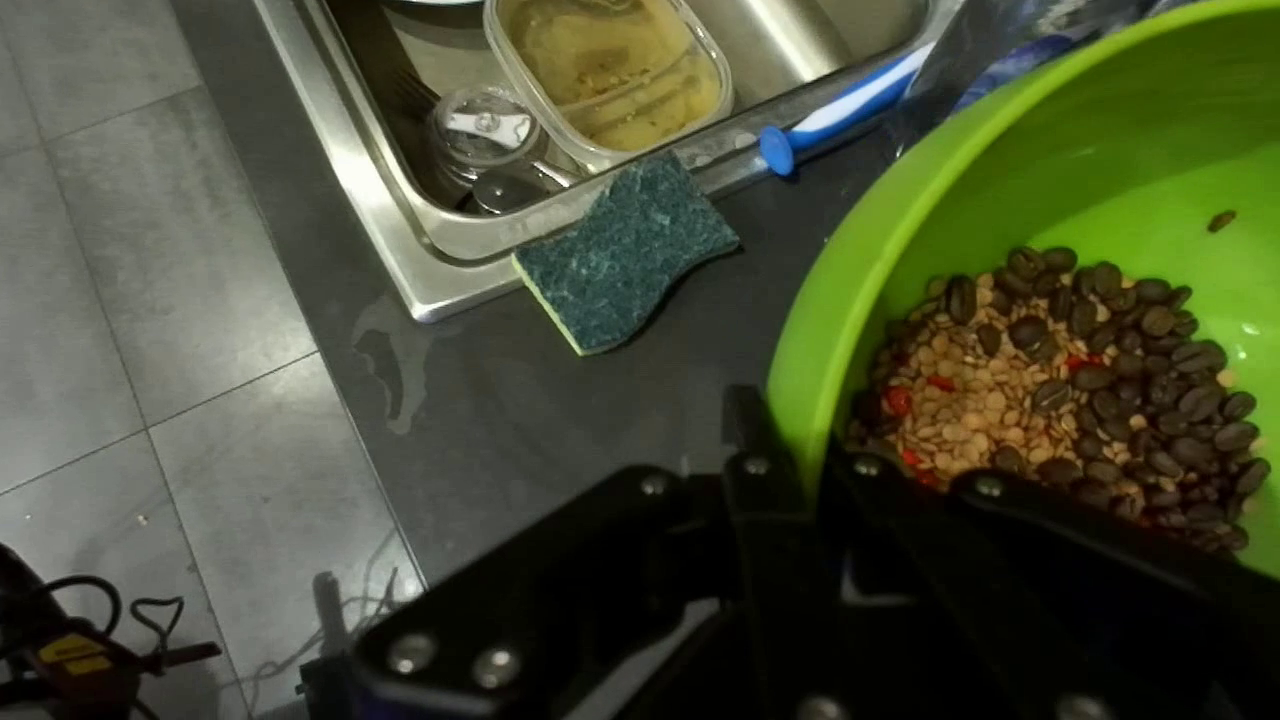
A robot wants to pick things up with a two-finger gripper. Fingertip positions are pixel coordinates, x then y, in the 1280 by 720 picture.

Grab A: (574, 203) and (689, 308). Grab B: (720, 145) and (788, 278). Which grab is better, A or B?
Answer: A

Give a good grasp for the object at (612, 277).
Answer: [[575, 205], [680, 315]]

